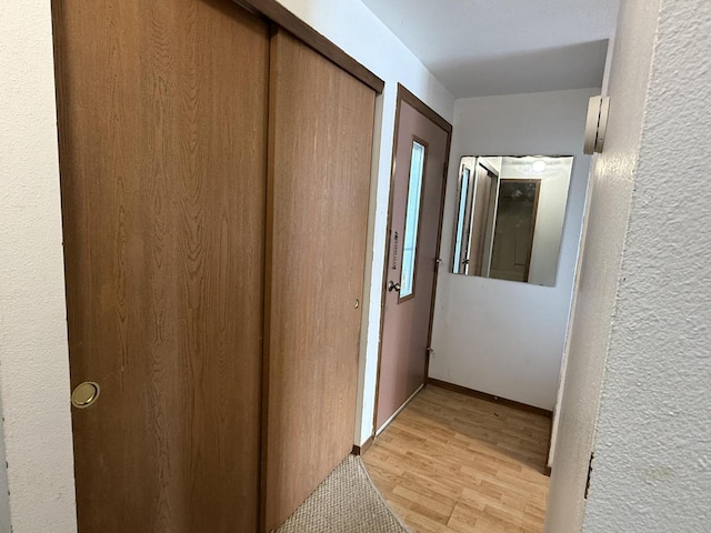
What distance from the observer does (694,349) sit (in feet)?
1.10

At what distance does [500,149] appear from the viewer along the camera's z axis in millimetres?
2602

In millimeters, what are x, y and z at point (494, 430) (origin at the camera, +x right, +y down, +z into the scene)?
(913, 1072, 2453)

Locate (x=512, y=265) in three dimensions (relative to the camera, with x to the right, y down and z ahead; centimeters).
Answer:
(110, 0, 263)

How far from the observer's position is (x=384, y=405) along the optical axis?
2371 millimetres

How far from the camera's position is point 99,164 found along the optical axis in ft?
2.75

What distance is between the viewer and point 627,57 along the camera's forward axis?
0.67m

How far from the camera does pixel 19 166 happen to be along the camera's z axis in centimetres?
65

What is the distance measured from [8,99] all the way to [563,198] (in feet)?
8.63

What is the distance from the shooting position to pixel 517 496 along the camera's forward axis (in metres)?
1.87

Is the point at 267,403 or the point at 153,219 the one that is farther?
the point at 267,403

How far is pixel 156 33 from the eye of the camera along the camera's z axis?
92cm

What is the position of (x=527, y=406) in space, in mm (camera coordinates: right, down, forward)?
(1240, 1015, 2707)

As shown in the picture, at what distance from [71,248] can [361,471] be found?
5.72 feet

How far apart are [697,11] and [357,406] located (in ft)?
6.68

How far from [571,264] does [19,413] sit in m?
2.71

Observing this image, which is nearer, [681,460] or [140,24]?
[681,460]

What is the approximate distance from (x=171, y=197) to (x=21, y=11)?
450 millimetres

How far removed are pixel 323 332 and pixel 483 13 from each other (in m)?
1.57

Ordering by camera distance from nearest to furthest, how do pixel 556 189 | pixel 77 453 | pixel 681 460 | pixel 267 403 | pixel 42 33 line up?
1. pixel 681 460
2. pixel 42 33
3. pixel 77 453
4. pixel 267 403
5. pixel 556 189

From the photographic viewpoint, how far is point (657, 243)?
338mm

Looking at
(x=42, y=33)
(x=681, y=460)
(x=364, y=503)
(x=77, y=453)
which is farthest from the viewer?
(x=364, y=503)

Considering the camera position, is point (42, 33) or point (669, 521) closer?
point (669, 521)
